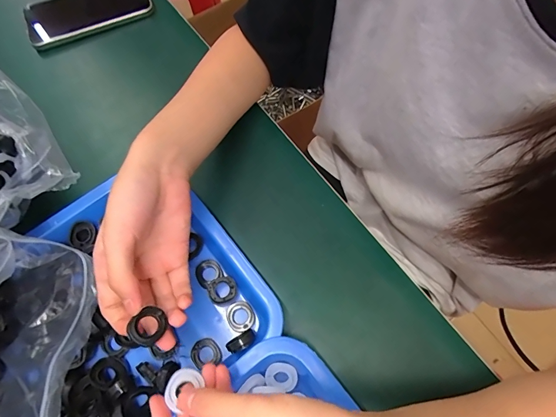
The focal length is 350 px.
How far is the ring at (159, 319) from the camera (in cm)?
24.6
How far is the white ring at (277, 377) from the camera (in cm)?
29.8
